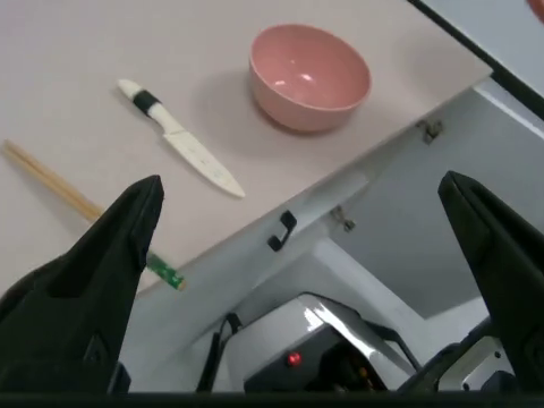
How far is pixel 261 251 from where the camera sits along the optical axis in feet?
1.810

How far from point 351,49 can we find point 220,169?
0.223 meters

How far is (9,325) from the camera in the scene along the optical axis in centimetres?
7.3

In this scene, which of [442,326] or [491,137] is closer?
[491,137]

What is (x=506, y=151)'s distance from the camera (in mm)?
679

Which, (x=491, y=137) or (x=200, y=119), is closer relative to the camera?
(x=200, y=119)

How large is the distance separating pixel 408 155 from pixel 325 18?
35.4 cm

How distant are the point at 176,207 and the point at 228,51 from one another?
258 mm

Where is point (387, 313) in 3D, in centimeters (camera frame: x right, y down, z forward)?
(37.6, 35.9, 120.6)

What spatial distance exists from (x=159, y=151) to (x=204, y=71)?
0.143m

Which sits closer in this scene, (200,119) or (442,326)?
(200,119)

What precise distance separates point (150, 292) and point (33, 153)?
0.597 ft

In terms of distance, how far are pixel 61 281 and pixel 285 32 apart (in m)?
0.443

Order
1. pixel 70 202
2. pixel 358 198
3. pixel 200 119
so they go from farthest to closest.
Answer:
1. pixel 358 198
2. pixel 200 119
3. pixel 70 202

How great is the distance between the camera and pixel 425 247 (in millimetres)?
953

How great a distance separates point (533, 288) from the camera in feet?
0.277

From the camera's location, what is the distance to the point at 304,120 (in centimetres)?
40.7

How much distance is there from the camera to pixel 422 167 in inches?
31.92

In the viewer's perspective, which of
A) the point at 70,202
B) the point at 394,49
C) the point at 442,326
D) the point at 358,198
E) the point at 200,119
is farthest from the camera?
the point at 442,326

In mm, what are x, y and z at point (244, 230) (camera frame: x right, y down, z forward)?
(-28, 27, 374)

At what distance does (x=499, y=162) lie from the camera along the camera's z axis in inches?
27.47

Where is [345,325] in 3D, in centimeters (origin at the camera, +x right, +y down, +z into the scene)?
(19.8, 33.2, 100.2)

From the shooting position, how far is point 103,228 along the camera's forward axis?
100mm
